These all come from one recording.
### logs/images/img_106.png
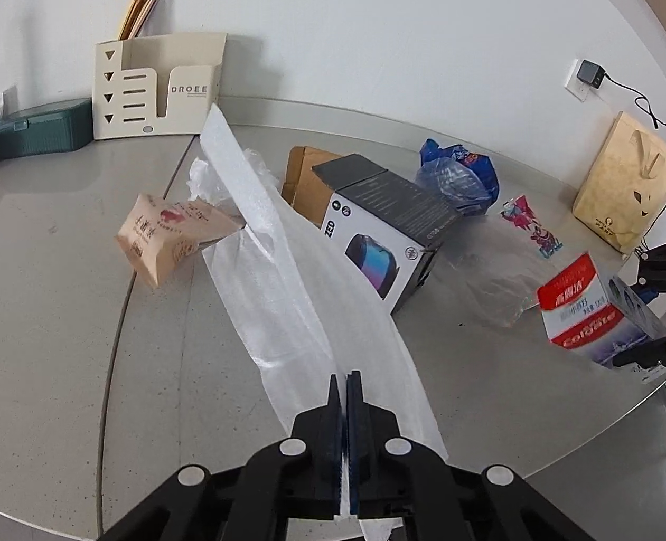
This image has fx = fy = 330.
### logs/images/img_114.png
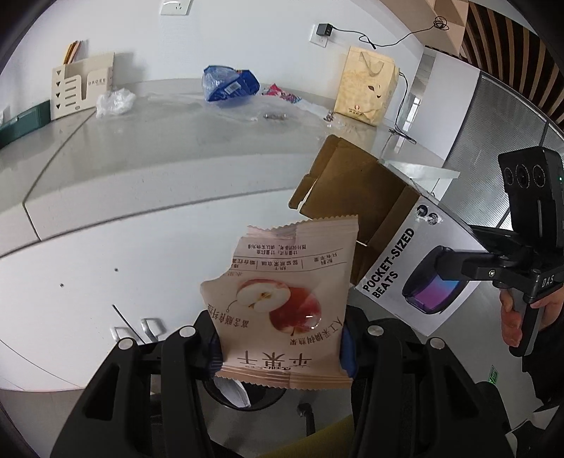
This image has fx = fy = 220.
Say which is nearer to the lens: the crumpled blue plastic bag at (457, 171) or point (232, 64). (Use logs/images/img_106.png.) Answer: crumpled blue plastic bag at (457, 171)
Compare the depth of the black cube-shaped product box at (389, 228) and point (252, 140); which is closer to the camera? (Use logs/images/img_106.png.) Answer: black cube-shaped product box at (389, 228)
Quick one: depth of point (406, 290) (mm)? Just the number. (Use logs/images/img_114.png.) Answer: 135
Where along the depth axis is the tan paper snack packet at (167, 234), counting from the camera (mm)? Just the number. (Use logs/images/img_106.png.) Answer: 220
